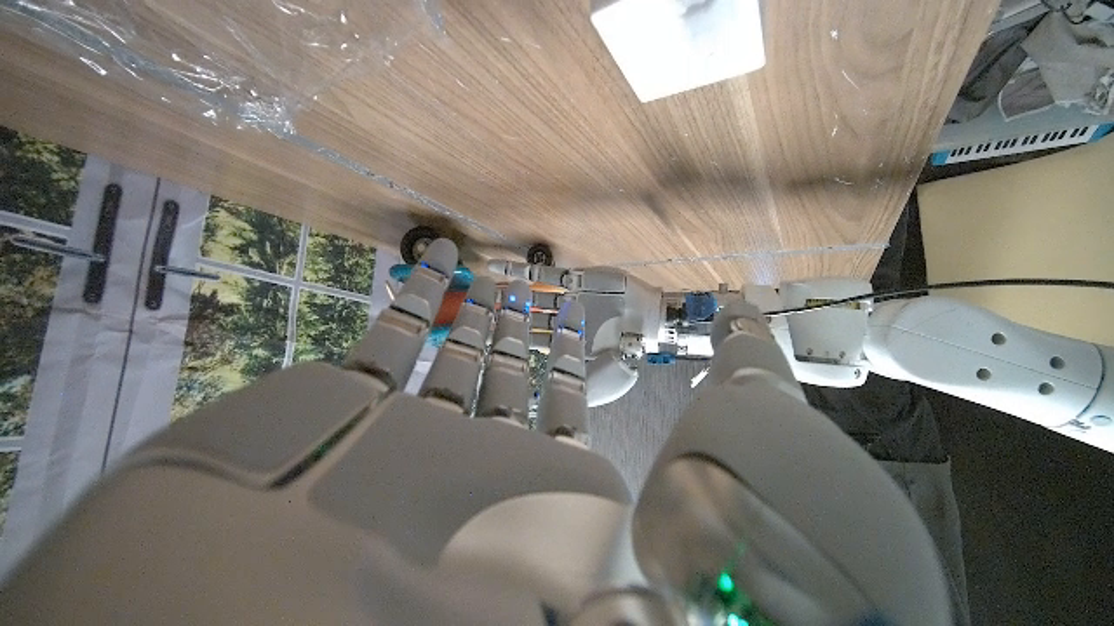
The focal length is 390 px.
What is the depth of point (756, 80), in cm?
24.0
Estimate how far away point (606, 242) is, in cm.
55.9
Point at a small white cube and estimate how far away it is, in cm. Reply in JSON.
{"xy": [677, 40], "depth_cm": 14.9}
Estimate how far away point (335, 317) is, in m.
0.63
